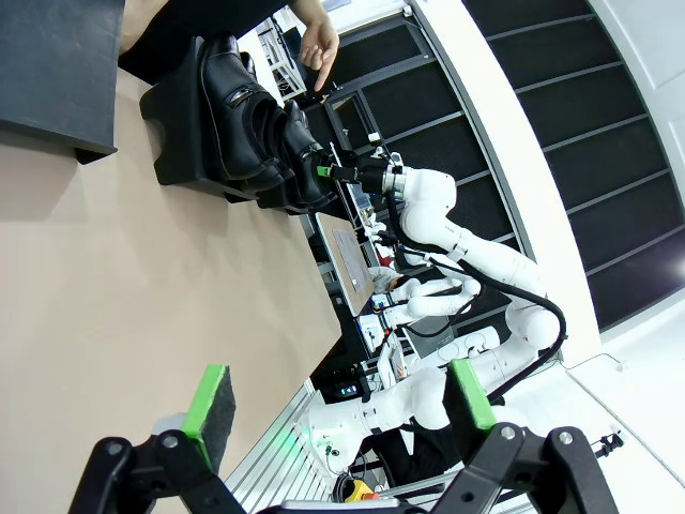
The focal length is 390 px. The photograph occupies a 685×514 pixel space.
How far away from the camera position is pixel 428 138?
4.852 meters

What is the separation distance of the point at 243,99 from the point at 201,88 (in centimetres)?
7.0

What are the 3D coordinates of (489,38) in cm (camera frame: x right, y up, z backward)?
(194.1, 294.7, -422.9)

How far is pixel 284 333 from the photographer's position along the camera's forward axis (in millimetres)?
758

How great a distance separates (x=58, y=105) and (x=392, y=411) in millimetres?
940

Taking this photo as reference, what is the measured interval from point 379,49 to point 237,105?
531.9cm

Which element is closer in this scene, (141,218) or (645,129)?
(141,218)

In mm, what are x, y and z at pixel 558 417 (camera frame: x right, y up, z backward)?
(2213, -1571, -3317)

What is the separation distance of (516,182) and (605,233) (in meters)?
1.309

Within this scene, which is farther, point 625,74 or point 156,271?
point 625,74

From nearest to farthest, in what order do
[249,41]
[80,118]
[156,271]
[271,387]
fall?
1. [80,118]
2. [156,271]
3. [271,387]
4. [249,41]

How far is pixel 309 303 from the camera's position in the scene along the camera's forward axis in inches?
39.08

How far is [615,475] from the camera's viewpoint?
2.330m

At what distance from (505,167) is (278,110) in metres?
4.274

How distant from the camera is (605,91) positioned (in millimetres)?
3858

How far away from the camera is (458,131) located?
4.713 meters

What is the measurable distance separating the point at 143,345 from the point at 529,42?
18.031ft

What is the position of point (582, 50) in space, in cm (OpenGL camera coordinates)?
(322.5, 283.5, -391.3)

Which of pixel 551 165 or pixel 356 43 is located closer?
pixel 551 165

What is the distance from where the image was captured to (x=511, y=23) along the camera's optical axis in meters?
4.162

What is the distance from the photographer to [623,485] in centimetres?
220.6

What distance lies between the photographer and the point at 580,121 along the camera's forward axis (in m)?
3.981

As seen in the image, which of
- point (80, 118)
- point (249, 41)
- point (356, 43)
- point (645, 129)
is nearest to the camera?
point (80, 118)
